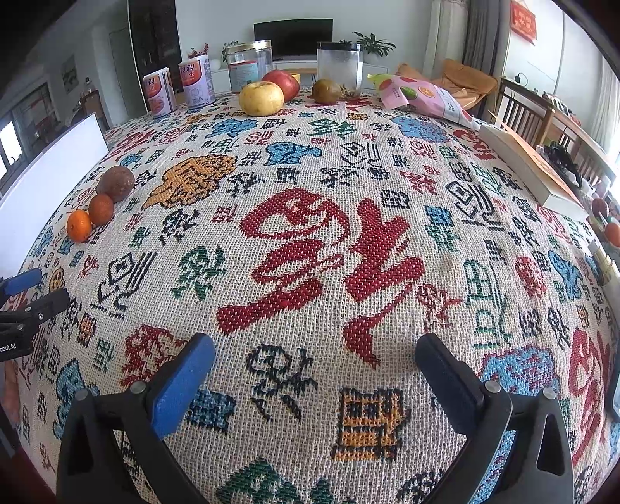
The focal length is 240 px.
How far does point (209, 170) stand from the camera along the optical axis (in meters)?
0.208

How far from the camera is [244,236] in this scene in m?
0.152

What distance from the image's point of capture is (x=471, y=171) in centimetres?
20.6

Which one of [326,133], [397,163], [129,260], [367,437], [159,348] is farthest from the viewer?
[326,133]

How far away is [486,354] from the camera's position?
10.1cm

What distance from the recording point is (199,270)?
0.136 meters

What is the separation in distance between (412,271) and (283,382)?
0.096 metres

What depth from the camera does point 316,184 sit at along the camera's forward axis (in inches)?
7.30

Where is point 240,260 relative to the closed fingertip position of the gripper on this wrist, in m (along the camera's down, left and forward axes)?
(-0.040, 0.046, 0.012)

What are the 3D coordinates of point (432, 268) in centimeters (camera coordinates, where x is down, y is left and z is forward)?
(0.1, -7.5, 13.8)

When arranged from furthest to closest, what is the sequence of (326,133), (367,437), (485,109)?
(485,109)
(326,133)
(367,437)

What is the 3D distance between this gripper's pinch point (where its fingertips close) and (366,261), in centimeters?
5.2

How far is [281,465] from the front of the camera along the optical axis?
7.6 centimetres

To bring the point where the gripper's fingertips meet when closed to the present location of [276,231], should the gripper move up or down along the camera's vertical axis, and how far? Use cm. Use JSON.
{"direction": "up", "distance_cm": 6.0}

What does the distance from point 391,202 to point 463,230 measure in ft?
0.203

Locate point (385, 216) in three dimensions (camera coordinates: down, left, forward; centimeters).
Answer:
(-3.6, -5.2, 16.4)

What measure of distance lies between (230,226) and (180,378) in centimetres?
11.2

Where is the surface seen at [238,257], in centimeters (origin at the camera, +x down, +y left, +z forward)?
(-0.6, 4.6, 14.2)

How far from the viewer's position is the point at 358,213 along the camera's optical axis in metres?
0.166

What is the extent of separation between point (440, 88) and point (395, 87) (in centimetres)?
12.4

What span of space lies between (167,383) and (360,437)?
0.266 feet

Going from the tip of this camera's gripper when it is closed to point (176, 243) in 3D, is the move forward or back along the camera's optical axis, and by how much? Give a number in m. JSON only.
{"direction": "forward", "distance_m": 0.022}

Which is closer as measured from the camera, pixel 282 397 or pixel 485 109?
pixel 282 397

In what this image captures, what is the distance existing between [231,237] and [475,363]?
166mm

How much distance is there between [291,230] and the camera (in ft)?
0.509

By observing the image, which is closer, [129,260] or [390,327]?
[390,327]

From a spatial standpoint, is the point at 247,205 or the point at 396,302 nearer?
the point at 396,302
